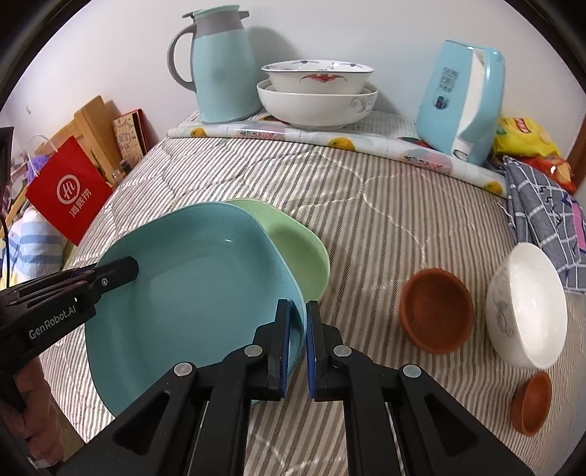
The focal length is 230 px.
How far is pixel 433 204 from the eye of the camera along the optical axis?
9.33 inches

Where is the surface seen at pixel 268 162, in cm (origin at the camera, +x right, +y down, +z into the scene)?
(-3.9, -11.7, 28.5)

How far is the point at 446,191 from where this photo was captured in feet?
0.82

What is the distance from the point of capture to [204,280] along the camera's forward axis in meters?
0.15

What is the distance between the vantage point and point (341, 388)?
2.54 inches

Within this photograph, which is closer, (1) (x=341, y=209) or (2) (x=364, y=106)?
(1) (x=341, y=209)

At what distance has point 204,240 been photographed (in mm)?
159

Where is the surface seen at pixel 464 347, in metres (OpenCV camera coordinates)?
(0.152, 0.089, 0.149)

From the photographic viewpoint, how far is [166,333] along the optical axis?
130 millimetres

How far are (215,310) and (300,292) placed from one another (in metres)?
0.06

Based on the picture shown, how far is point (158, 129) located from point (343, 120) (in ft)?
2.06

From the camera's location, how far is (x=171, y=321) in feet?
0.44

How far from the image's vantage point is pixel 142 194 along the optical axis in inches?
10.90

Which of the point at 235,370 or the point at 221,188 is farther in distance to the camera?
the point at 221,188

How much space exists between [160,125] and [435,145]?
743 millimetres

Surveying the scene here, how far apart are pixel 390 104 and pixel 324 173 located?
0.902 feet

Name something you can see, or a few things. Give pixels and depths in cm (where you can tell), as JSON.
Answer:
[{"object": "white bowl", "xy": [527, 307]}, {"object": "light green plate", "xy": [293, 245], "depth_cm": 18.5}, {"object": "larger brown bowl", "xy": [435, 311], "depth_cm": 16.1}, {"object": "teal thermos jug", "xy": [219, 69], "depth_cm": 27.1}, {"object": "small brown bowl", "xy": [530, 402]}, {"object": "checked cloth", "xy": [541, 216]}]

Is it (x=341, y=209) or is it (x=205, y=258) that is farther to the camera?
(x=341, y=209)
